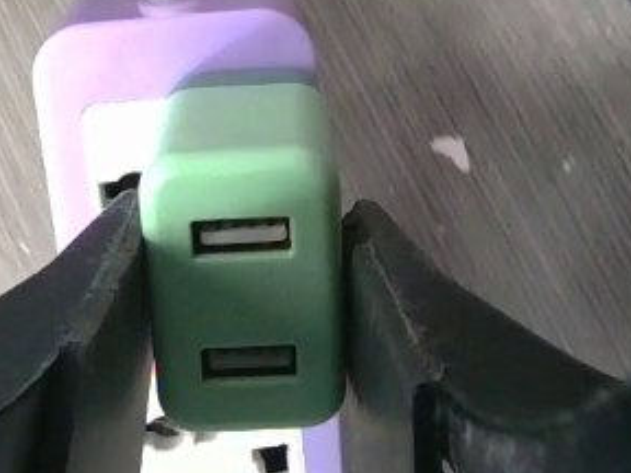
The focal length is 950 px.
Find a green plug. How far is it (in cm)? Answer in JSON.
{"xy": [239, 180], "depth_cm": 11.7}
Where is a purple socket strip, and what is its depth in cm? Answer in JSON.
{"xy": [130, 47], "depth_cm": 15.8}
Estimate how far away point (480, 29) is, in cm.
22.6
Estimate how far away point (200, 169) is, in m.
0.12
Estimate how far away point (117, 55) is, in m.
0.16
